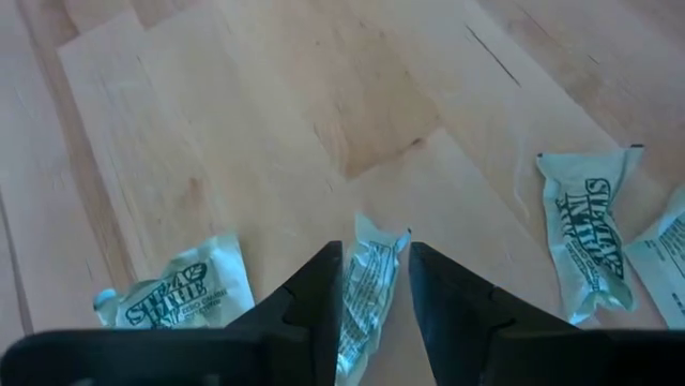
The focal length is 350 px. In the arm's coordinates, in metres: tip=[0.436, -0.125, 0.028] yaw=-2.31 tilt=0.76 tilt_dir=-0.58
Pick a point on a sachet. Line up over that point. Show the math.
Sachet: at (367, 286)
Where the gripper would land: (377, 257)
Offset right in the picture ≈ -0.005 m
Offset up in the picture ≈ -0.008 m
Picture right, in the arm's axes = (cos(yaw), sin(yaw)) = (cos(-2.31), sin(-2.31)) = (-0.674, -0.739)
Picture up, in the arm's axes = (-sin(yaw), cos(yaw)) = (0.739, -0.674)
Move = offset right × picture right + offset up × picture up = -0.005 × (-0.674, -0.739) + (-0.008) × (0.739, -0.674) = (-0.003, 0.009) m
Target = tip + move = (0.436, -0.125) + (-0.003, 0.009) = (0.433, -0.116) m
Length of the move = √((-0.003)² + 0.009²) = 0.009 m
Lined up already (within 0.02 m)? 0.009 < 0.02, so yes
